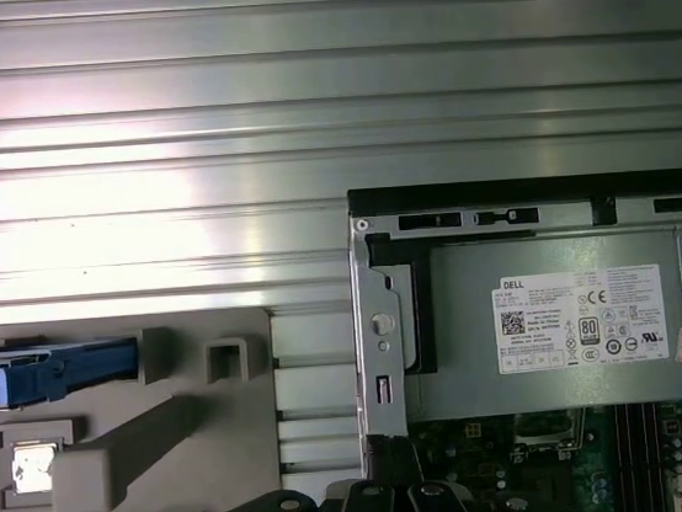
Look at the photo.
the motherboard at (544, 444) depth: 33.9 cm
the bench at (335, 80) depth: 38.9 cm
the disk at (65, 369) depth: 25.0 cm
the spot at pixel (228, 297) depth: 37.6 cm
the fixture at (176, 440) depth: 33.4 cm
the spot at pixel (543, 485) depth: 34.0 cm
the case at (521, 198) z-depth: 20.7 cm
